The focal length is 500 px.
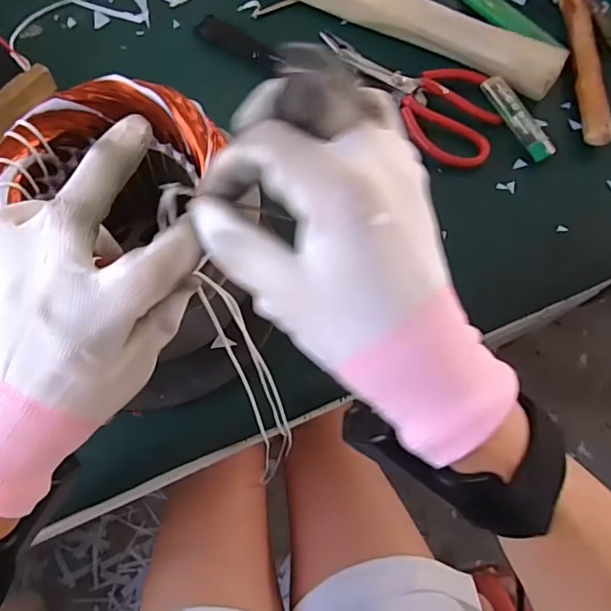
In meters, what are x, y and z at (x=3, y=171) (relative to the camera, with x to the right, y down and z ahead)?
(-0.156, -0.069, 0.243)

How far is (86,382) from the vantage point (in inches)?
8.39

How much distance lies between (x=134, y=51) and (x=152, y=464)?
378mm

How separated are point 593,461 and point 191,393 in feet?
3.319

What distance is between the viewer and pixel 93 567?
3.061 feet

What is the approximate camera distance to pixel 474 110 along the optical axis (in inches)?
17.77

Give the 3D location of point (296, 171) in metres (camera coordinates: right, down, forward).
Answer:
(-0.004, -0.048, 0.175)

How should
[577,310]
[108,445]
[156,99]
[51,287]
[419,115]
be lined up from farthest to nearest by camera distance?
[577,310]
[419,115]
[108,445]
[156,99]
[51,287]

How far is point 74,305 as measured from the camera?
201 mm

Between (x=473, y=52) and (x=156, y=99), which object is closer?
(x=156, y=99)

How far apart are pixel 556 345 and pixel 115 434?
3.456 feet

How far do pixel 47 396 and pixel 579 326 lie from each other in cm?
118.6

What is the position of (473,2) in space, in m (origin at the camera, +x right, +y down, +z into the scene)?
(0.164, -0.301, 0.496)

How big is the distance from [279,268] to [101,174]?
3.14 inches

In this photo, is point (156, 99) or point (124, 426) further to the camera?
point (124, 426)

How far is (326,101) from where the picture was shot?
0.178 meters

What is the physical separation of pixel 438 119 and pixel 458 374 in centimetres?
32.4

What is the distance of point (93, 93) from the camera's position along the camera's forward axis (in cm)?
26.7

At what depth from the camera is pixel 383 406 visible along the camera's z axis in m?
0.193

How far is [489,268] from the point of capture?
486mm

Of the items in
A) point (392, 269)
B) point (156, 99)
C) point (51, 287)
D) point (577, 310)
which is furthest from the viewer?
point (577, 310)

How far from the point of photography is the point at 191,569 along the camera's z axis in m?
0.501

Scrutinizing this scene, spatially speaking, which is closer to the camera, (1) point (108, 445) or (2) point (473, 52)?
(1) point (108, 445)
